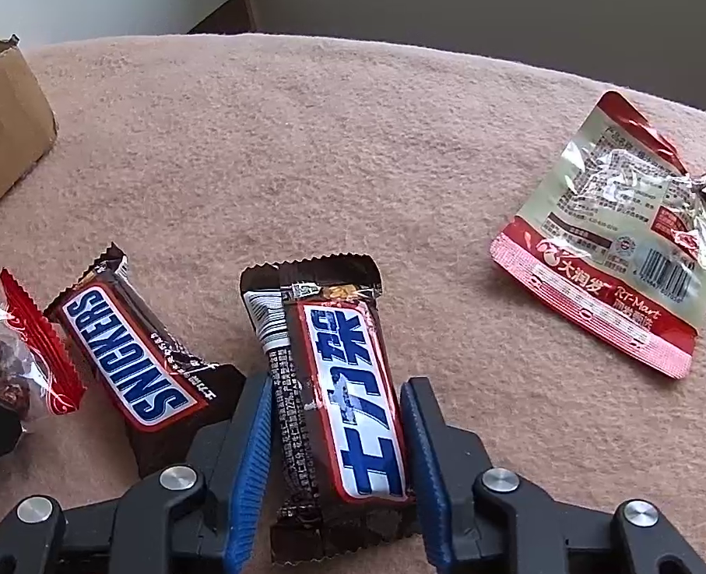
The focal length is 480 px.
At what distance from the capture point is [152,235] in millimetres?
175

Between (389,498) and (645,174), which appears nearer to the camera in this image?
(389,498)

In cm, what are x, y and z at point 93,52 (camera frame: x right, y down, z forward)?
(-19.0, -17.1, 28.3)

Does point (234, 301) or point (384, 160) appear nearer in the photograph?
point (234, 301)

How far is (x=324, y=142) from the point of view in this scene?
0.636 ft

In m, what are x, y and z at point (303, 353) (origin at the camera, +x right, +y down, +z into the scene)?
(-0.012, 0.017, 0.119)

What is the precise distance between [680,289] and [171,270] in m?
0.18

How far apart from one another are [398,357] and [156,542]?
0.09 meters

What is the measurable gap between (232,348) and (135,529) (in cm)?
8.4

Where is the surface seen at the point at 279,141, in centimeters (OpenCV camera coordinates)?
(-3.2, -6.2, 19.7)

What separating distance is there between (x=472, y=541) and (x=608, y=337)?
0.295 ft

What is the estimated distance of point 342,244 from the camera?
0.537 ft

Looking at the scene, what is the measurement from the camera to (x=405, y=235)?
16.3cm

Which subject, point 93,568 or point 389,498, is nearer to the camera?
point 93,568

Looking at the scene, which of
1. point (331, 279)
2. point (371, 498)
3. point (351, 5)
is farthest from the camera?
point (351, 5)

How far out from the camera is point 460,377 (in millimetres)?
133

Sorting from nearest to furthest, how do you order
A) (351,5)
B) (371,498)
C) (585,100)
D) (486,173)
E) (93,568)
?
(93,568)
(371,498)
(486,173)
(585,100)
(351,5)

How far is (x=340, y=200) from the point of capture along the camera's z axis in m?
0.17

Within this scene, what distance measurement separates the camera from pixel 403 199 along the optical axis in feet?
0.56

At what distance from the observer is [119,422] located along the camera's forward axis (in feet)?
0.43

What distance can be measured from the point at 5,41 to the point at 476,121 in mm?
248

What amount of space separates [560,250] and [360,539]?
110 mm

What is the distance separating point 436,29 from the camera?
0.64 meters
